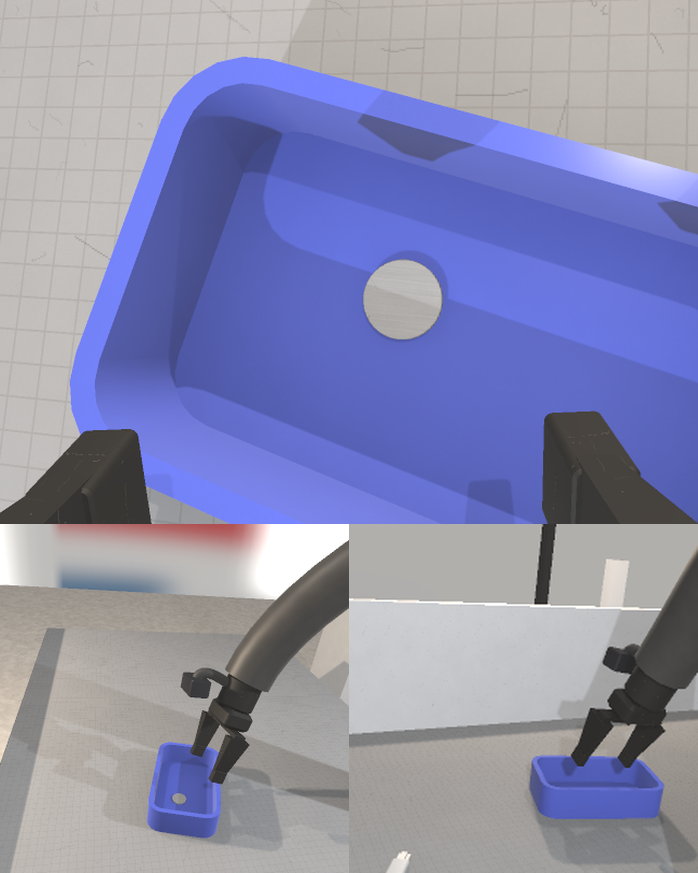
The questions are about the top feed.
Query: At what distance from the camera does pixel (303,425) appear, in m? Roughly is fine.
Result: about 0.17 metres
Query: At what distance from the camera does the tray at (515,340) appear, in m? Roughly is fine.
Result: about 0.16 metres
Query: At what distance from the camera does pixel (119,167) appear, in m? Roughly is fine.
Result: about 0.20 metres
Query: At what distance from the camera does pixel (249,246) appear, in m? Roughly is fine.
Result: about 0.18 metres
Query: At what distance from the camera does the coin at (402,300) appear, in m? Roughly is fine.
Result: about 0.17 metres
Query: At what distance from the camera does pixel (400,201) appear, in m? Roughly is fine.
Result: about 0.17 metres
